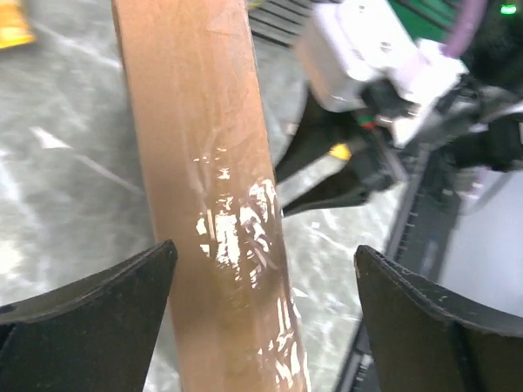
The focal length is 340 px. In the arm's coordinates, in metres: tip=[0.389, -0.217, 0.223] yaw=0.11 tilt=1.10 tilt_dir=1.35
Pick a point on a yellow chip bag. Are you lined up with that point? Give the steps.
Yellow chip bag: at (16, 34)
Where the gripper would land if lowered straight down: (243, 251)
Error right in the picture ≈ -0.114 m
Error up in the picture ≈ 0.149 m
Picture right, in the arm's axes = (cos(yaw), sin(yaw)) = (cos(0.11), sin(0.11)) = (0.994, 0.110)
Picture up, in the arm's axes = (-sin(yaw), cos(yaw)) = (-0.110, 0.994)
Move = error right × picture right + error up × picture up = -0.114 × (0.994, 0.110) + 0.149 × (-0.110, 0.994) = (-0.130, 0.136) m
New position = tip + move = (0.389, -0.217) + (-0.130, 0.136) = (0.259, -0.081) m
Distance to move = √((-0.130)² + 0.136²) = 0.188 m
Lined up (within 0.02 m)? 0.188 ≥ 0.02, so no
